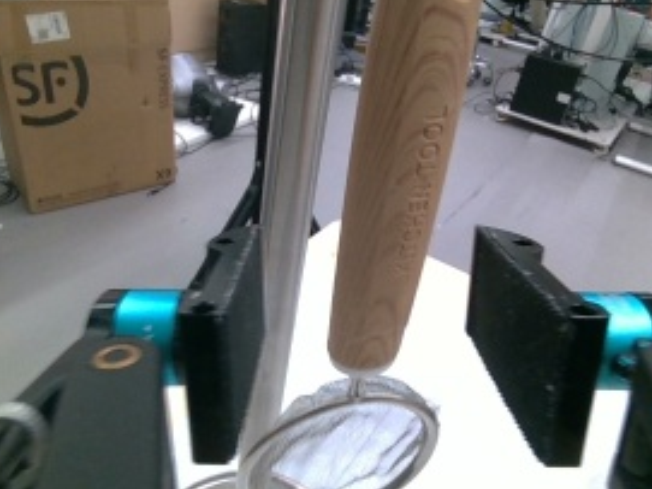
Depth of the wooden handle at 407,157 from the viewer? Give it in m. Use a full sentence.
Along the camera's viewing axis, the wooden handle at 407,157 is 0.11 m out.
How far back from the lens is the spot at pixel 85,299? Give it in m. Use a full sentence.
The camera is separated from the spot at pixel 85,299 by 1.46 m.
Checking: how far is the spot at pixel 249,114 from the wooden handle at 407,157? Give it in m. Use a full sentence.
The real-world distance between the spot at pixel 249,114 and the wooden handle at 407,157 is approximately 2.80 m.
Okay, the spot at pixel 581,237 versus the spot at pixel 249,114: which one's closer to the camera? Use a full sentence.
Of the spot at pixel 249,114 and the spot at pixel 581,237, the one nearer the lens is the spot at pixel 581,237.
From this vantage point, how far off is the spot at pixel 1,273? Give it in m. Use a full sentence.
The scene depth at the spot at pixel 1,273 is 1.49 m.
